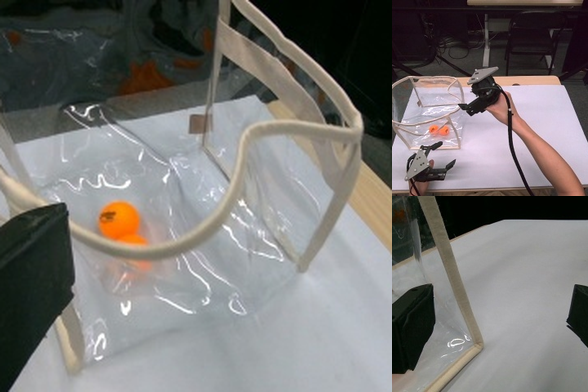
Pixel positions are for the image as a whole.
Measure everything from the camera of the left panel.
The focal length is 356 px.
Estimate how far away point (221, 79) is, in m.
0.399
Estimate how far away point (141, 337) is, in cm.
30.9
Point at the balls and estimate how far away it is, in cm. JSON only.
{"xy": [118, 221], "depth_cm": 34.2}
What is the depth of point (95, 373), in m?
0.286
